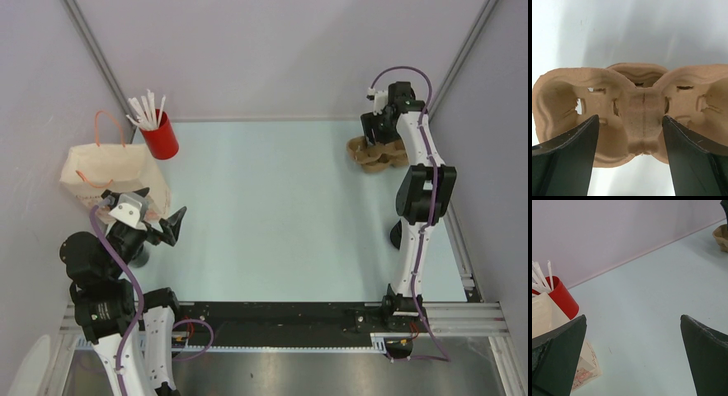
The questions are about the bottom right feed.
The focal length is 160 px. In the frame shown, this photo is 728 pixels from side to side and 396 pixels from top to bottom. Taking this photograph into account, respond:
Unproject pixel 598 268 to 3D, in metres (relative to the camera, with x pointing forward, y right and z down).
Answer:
(0.790, -0.151, -0.141)

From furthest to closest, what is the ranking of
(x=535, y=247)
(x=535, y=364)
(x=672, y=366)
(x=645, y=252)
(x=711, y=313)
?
(x=645, y=252), (x=535, y=247), (x=711, y=313), (x=672, y=366), (x=535, y=364)

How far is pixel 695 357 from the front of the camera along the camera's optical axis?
0.112 metres

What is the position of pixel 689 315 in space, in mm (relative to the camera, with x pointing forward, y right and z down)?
(539, 201, 60)

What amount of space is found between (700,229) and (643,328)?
66.1cm

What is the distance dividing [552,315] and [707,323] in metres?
0.443

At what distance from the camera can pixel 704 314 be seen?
53.1 centimetres

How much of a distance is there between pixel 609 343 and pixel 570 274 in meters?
0.392

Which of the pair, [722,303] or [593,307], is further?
[593,307]

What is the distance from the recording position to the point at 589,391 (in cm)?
45.3

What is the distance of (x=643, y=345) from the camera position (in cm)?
50.6

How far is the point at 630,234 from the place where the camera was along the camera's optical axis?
0.747 m

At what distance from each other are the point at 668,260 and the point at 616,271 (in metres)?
0.250

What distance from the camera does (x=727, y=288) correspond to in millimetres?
579

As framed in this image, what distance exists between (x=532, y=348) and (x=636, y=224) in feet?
2.444

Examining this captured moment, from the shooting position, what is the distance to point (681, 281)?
2.130 ft

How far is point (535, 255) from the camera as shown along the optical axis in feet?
2.128

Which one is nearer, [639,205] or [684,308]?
[684,308]

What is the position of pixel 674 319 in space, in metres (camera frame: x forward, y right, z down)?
(0.545, 0.149, 0.071)

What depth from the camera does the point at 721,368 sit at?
0.256 ft

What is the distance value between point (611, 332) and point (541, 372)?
1.614ft

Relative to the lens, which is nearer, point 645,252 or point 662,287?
point 662,287

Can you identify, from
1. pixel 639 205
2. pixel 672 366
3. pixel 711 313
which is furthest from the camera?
pixel 639 205
